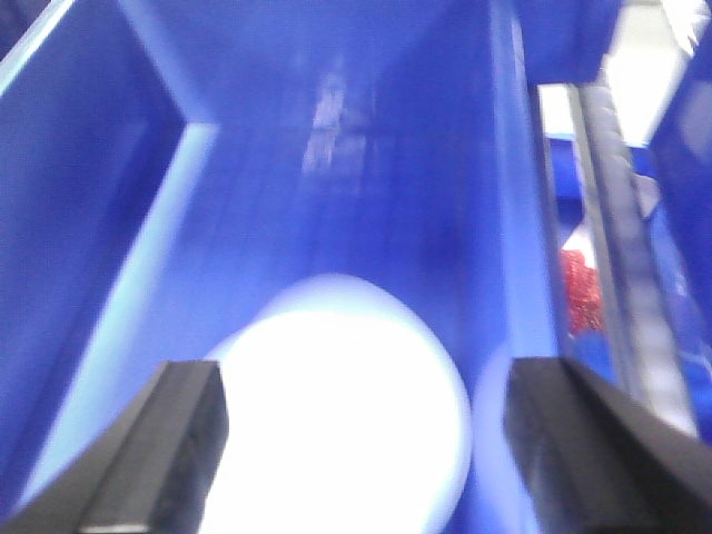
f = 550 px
### From where this photo was taken, how far away is the surface at (201, 460)? Report lengths in cm. Tell me briefly.
Estimated at 9.8 cm.

### Depth-wise, how much farther is the surface at (292, 134) than the surface at (644, 419)? Report lengths in cm. Tell me briefly.
49.8 cm behind.

### Compute the depth of the surface at (216, 365) in camera coordinates. Report lengths in cm. Tell me briefly.
10.9 cm.

